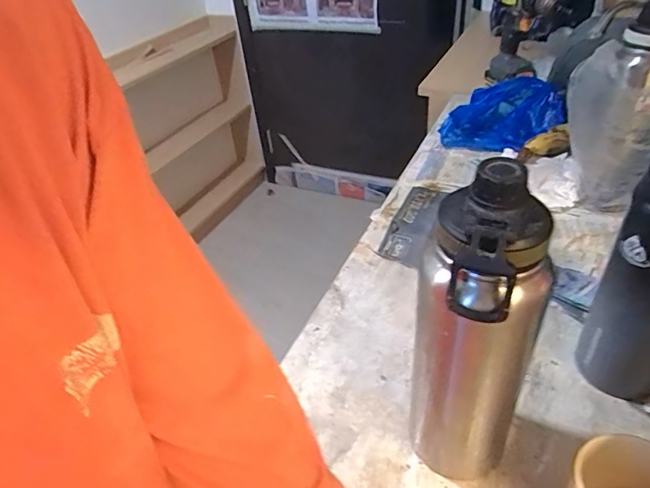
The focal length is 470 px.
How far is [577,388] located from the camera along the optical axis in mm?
470

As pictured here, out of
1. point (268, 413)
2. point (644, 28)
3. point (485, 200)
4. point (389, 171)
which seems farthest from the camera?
point (389, 171)

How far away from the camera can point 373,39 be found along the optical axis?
1.956 meters

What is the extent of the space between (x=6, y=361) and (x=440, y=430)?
1.035 feet

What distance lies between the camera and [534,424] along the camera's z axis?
17.52 inches

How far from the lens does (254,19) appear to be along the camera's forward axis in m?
1.991

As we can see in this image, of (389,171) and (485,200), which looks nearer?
(485,200)

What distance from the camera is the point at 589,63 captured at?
0.626 meters

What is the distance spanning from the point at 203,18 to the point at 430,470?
2.163 metres

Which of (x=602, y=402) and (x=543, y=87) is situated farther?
(x=543, y=87)

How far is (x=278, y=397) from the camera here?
339mm

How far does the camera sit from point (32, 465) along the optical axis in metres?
0.201

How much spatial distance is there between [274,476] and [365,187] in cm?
205.5

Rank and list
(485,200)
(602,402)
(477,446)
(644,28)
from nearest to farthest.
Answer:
(485,200) → (477,446) → (602,402) → (644,28)

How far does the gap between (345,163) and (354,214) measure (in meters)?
0.269

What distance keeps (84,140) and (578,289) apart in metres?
0.539

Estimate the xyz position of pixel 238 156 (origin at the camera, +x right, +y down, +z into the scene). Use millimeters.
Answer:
(-461, -470, 2499)

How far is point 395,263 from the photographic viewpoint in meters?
0.639

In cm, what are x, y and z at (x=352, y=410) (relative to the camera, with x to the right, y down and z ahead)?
(2.8, 16.9, 47.7)

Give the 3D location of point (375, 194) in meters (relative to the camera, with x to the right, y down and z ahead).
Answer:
(0.249, -0.246, 2.296)

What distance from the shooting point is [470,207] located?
279 mm

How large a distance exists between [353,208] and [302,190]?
0.302 metres

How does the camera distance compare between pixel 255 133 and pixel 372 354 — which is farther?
pixel 255 133
